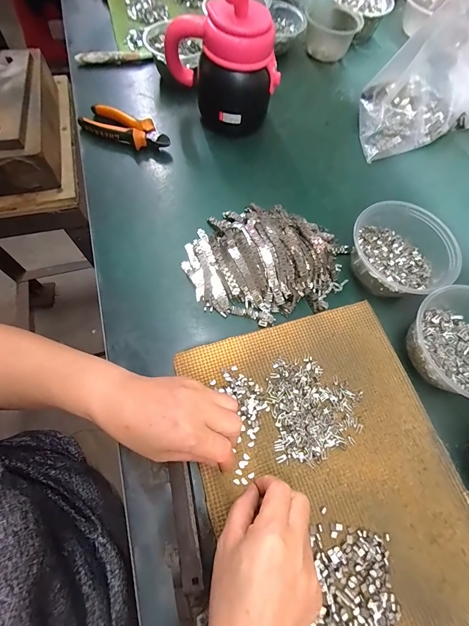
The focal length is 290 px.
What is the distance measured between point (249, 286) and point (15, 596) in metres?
0.32

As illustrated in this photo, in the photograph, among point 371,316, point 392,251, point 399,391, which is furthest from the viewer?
point 392,251

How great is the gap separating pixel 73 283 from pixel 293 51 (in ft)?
3.34

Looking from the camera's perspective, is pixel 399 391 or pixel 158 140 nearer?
pixel 399 391

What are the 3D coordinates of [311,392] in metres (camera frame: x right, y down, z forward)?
(0.088, 0.090, 0.330)

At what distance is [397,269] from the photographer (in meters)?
0.41

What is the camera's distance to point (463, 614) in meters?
0.27

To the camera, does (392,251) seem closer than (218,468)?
No

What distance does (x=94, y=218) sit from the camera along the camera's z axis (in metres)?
0.42

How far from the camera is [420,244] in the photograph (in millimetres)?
415

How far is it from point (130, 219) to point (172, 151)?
149 mm

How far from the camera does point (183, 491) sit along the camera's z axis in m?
0.28

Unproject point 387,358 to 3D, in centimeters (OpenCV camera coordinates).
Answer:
(18.9, 5.6, 35.8)

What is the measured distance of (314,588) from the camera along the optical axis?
0.22 m

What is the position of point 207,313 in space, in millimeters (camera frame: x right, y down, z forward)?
(-34, 0, 370)

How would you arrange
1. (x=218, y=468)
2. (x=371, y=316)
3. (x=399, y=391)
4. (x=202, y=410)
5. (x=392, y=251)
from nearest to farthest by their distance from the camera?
(x=202, y=410), (x=218, y=468), (x=399, y=391), (x=371, y=316), (x=392, y=251)

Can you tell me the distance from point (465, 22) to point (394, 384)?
1.631ft

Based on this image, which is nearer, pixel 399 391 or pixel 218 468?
pixel 218 468

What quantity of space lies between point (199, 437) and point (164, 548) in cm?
12.4

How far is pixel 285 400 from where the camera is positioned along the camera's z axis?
1.065ft

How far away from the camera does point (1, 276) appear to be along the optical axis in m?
1.14

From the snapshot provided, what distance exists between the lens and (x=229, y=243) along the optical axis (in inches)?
14.67

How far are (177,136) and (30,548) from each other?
1.806 ft
